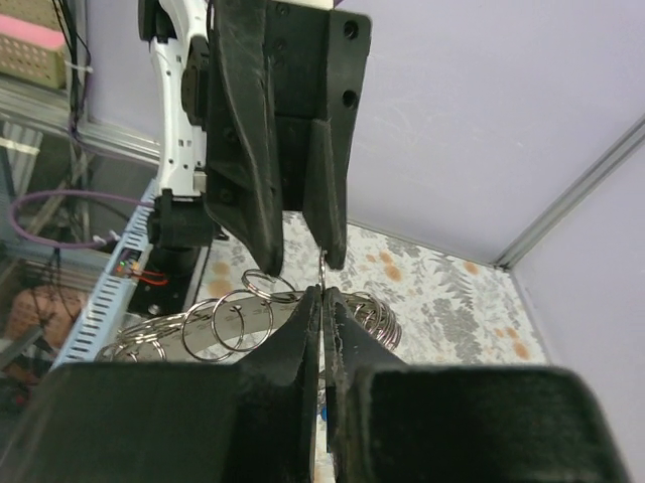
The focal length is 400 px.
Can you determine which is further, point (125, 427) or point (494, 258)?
point (494, 258)

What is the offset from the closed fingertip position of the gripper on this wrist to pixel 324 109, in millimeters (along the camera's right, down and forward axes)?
(0, -81, 29)

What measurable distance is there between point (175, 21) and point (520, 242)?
0.89 metres

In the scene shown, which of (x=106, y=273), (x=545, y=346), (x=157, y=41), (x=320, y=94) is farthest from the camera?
(x=545, y=346)

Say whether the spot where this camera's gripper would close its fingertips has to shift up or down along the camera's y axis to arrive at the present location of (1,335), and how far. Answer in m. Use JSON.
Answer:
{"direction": "down", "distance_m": 0.087}

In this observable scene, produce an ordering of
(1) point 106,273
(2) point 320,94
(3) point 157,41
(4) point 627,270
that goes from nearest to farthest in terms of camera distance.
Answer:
(2) point 320,94 < (3) point 157,41 < (1) point 106,273 < (4) point 627,270

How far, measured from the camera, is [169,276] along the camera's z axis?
58.0 cm

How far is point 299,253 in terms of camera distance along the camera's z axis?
73.7cm

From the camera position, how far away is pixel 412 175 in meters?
0.86

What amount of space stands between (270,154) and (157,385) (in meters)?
0.13

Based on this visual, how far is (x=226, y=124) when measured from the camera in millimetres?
184

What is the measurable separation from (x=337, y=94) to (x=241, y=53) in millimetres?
44

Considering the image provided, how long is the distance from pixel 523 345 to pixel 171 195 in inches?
28.78

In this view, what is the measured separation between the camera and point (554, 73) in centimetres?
70.2

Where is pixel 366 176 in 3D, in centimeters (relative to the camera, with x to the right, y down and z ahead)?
(8.8, -15.1, 85.9)

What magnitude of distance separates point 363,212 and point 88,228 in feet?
1.84

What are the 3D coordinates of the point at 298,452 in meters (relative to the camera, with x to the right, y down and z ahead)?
(-0.004, 0.032, 0.061)

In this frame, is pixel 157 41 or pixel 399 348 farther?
pixel 399 348

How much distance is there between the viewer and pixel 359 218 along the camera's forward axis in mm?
938

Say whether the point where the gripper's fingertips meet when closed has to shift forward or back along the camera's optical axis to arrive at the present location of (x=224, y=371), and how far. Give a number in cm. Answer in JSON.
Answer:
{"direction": "back", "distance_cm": 11.5}

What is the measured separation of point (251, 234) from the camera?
160mm

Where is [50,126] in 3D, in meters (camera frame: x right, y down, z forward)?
(-0.504, -0.220, 0.714)

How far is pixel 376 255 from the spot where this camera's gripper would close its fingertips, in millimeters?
680

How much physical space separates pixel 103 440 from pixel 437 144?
841mm

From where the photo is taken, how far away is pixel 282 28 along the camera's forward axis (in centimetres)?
17.7

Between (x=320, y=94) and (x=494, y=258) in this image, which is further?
(x=494, y=258)

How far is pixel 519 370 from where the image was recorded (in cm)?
3.4
